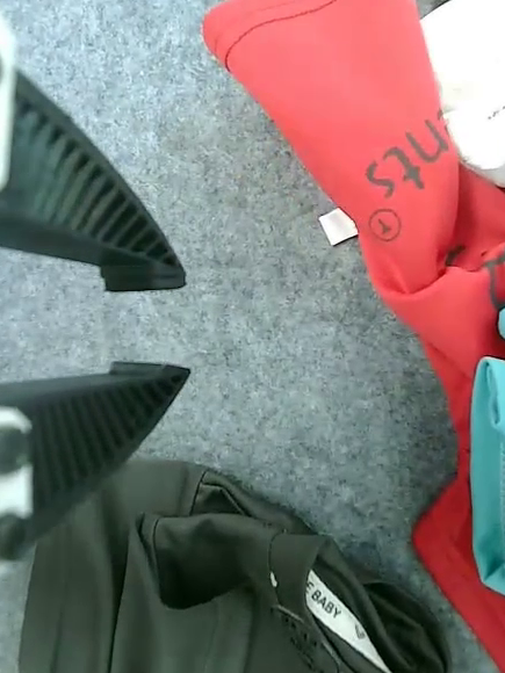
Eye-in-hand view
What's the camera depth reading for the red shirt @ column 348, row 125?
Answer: 6.8 inches
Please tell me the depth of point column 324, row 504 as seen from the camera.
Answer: 9.0 inches
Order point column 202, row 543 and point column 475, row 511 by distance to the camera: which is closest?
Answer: Point column 475, row 511
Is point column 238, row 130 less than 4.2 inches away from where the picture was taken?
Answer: No
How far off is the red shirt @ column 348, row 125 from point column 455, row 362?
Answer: 3.6 inches
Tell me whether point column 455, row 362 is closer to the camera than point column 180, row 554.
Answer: Yes
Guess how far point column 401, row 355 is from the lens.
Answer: 8.7 inches
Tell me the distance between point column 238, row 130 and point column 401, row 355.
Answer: 4.9 inches
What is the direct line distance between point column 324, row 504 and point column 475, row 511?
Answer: 2.5 inches
